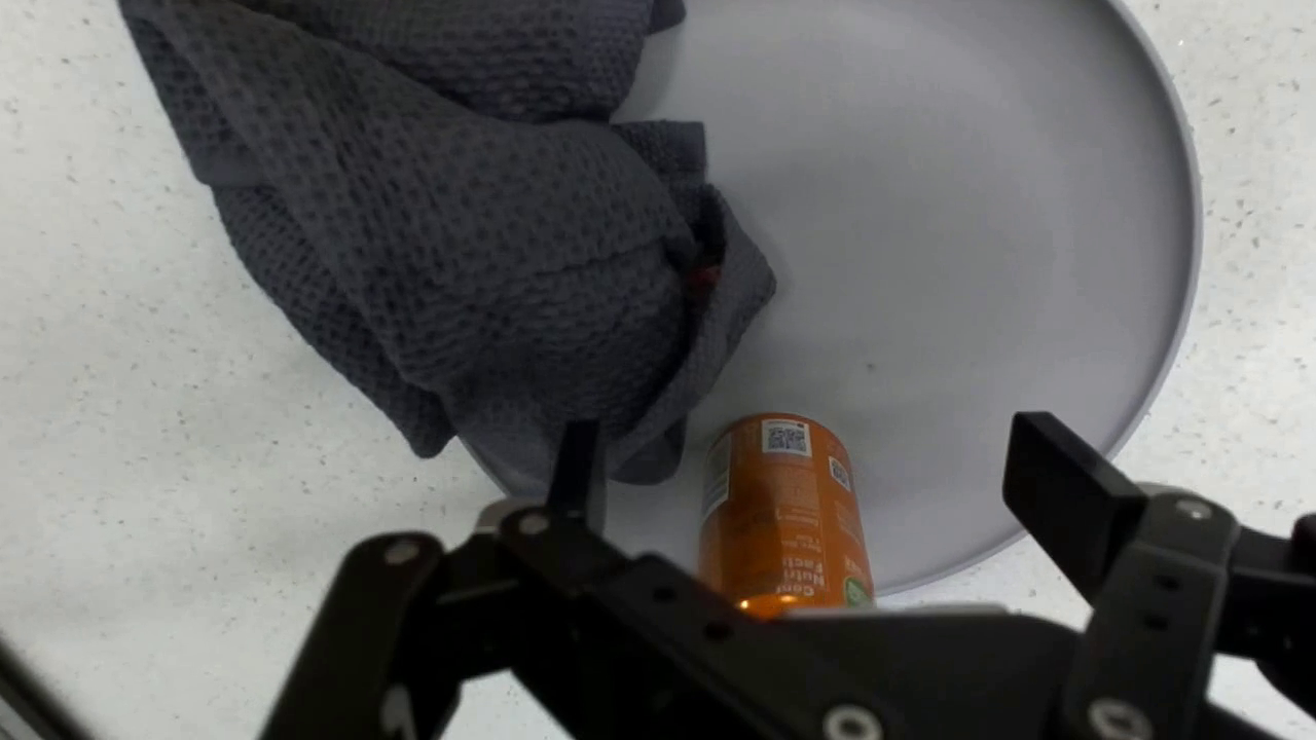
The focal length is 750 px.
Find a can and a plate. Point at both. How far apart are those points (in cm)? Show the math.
Can: pixel (784, 504), depth ~ 24.3 cm
Plate: pixel (978, 226), depth ~ 25.3 cm
Gap across the image ~ 11.3 cm
Depth gap = 25.3 - 24.3 = 1.0 cm
Distance = sqrt(gap across the image**2 + depth gap**2) = sqrt(11.3**2 + 1.0**2) = 11.3 cm
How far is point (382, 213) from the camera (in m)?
0.17
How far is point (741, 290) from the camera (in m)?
0.23
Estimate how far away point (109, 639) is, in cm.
39.8
